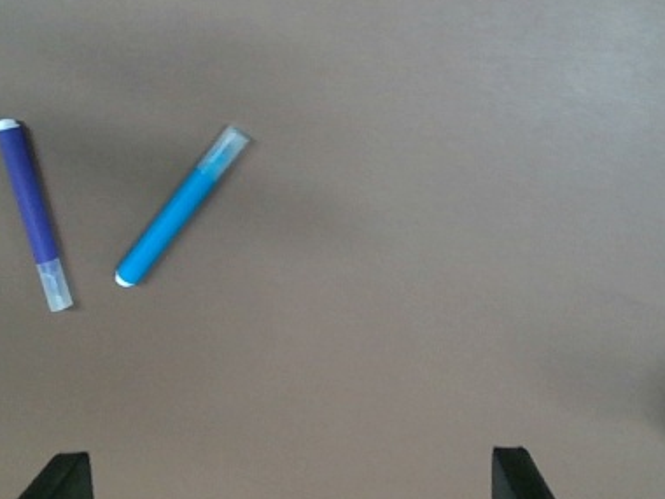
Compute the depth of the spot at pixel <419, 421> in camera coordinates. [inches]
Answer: 19.2 in
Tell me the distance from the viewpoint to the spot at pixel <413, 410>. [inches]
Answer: 19.1 in
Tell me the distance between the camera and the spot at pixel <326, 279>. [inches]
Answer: 18.2 in
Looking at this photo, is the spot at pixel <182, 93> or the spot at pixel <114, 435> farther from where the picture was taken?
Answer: the spot at pixel <114, 435>
